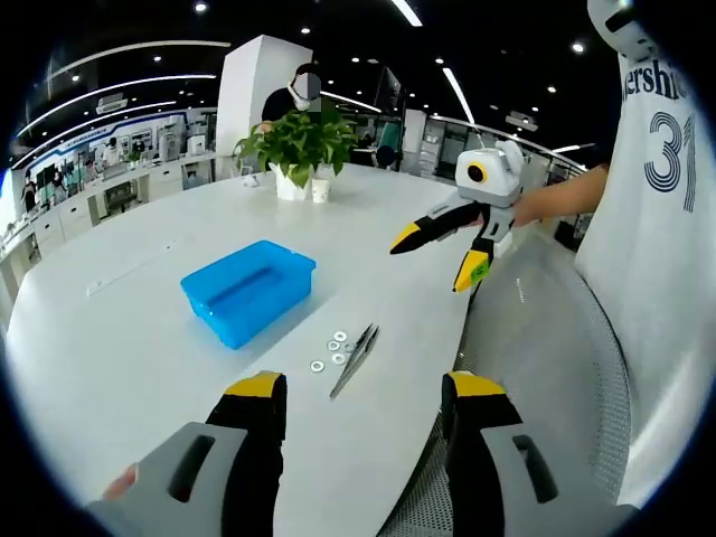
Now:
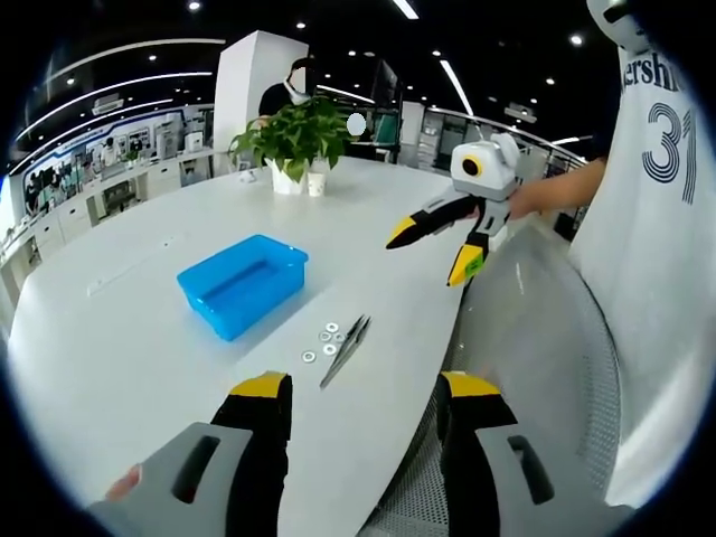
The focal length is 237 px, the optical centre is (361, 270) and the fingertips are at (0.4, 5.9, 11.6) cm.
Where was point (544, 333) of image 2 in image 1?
[551, 342]
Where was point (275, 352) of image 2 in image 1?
[282, 361]
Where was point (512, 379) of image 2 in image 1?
[522, 388]
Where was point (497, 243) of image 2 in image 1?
[502, 249]
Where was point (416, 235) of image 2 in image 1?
[420, 241]
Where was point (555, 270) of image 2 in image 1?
[561, 277]
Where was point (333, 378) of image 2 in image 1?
[343, 388]
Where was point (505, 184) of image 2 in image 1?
[509, 190]
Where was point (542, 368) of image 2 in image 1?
[550, 376]
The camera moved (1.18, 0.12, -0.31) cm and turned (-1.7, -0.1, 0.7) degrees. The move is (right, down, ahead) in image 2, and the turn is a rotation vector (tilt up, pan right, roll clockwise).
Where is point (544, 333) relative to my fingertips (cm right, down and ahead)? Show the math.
In image 1: (551, 342)
Lens distortion: too large to triangulate
Depth: about 19.7 cm
Right of the camera: about 20.3 cm
Down from the camera: about 7.0 cm
Offset = (right, down, depth) - fingertips = (20.3, 7.0, 19.7) - (0.4, 5.9, 11.6) = (19.9, 1.1, 8.1) cm
Between the fingers? no
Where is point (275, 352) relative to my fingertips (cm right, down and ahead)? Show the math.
In image 1: (282, 361)
Lens distortion: small
Without the rotation = (282, 361) rotated by (1.7, 0.1, -0.7) degrees = (284, 354)
Parallax in x = 284 - 275 = 9 px, too small to triangulate
Depth: about 24.9 cm
Right of the camera: about -9.9 cm
Down from the camera: about 9.5 cm
Offset = (right, down, depth) - fingertips = (-9.9, 9.5, 24.9) - (0.4, 5.9, 11.6) = (-10.3, 3.6, 13.3) cm
Between the fingers? no
